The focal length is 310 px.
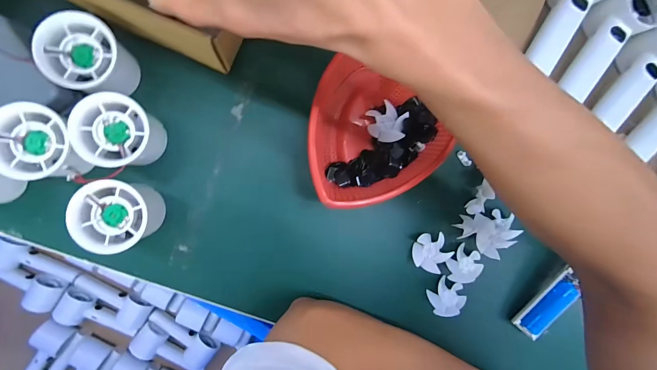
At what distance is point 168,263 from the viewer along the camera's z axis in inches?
11.64

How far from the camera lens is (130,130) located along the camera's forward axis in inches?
9.94

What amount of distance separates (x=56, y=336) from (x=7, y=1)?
624 mm

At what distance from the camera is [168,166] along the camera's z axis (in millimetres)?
299

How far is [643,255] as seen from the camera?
0.173 m

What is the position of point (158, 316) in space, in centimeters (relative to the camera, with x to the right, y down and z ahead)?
(-36.0, 27.7, 65.6)

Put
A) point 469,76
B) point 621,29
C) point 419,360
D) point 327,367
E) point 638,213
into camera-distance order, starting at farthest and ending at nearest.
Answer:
point 621,29
point 419,360
point 327,367
point 638,213
point 469,76

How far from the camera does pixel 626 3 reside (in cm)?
31.6

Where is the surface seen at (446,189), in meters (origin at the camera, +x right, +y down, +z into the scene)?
(0.128, 0.004, 0.336)

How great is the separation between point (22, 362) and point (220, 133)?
730 mm

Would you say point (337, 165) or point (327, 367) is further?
point (337, 165)

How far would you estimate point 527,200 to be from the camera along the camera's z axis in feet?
0.586

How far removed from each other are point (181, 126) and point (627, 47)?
0.489 metres

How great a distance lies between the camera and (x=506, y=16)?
334mm

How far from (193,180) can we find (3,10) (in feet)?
0.739

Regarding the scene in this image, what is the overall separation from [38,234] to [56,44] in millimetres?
169

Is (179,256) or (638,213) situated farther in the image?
(179,256)

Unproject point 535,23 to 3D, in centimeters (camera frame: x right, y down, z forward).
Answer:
(22.8, -17.8, 34.0)

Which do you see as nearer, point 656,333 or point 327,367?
point 656,333

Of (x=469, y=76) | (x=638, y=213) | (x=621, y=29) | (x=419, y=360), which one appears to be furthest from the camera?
(x=621, y=29)

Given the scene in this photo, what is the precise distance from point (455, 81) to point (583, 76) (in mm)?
311

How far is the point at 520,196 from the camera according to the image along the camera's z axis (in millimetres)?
181

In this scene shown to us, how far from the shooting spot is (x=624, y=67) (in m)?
0.350
